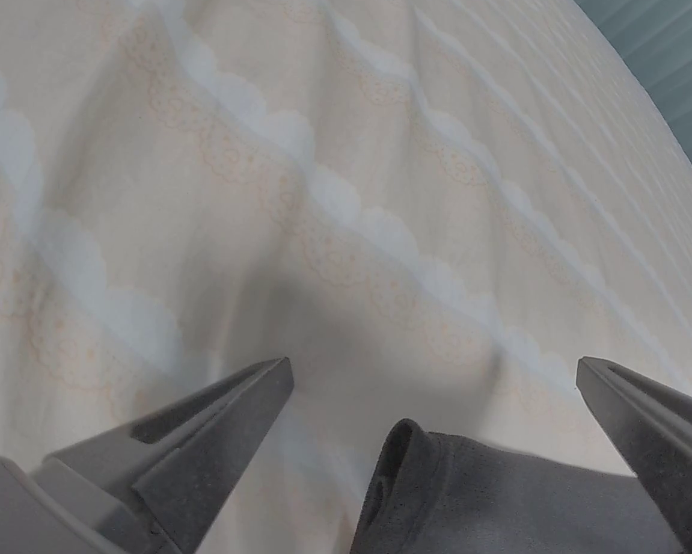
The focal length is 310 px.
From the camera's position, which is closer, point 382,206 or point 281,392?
point 281,392

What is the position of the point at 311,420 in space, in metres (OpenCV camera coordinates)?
(-0.012, 0.044, 0.096)

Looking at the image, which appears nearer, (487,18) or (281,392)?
(281,392)

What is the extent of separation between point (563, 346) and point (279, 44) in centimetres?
20.6

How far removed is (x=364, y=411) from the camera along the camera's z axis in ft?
0.333

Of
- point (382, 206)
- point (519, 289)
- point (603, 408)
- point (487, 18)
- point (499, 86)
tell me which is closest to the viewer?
point (603, 408)

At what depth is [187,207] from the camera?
9.5 cm

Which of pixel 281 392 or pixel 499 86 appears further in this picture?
pixel 499 86

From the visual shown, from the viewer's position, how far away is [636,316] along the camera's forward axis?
7.22 inches

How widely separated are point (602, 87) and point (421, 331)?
20.03 inches

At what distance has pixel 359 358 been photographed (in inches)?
4.12

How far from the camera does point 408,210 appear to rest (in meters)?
0.121

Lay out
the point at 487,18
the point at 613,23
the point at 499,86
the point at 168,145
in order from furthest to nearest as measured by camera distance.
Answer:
the point at 613,23 → the point at 487,18 → the point at 499,86 → the point at 168,145

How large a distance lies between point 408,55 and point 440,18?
0.266ft

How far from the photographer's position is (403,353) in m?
0.110

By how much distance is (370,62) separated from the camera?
0.433 feet

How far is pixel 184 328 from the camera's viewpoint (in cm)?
9.0

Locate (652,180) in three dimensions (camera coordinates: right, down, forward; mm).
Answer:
(444, -124, 298)

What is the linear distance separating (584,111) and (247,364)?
377mm

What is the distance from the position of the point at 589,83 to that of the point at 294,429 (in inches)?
19.47

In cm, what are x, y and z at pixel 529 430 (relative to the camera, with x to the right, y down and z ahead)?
(7.9, 7.5, 12.3)

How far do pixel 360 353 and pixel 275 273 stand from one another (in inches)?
1.47

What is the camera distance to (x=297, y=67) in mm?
115
